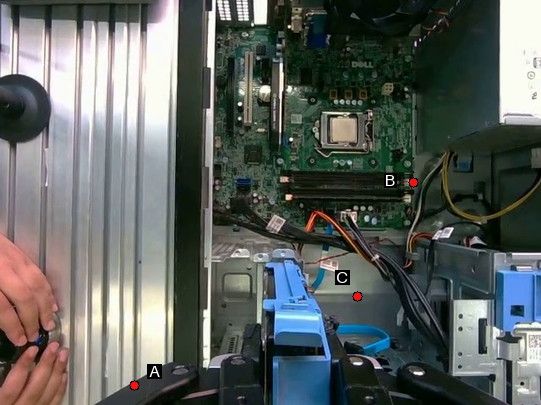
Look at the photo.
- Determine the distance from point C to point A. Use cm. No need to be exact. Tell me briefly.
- It's about 36 centimetres.
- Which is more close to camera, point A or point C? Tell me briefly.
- Point A is the nearer one.
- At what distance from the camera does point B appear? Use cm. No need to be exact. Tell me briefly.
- Roughly 39 centimetres.
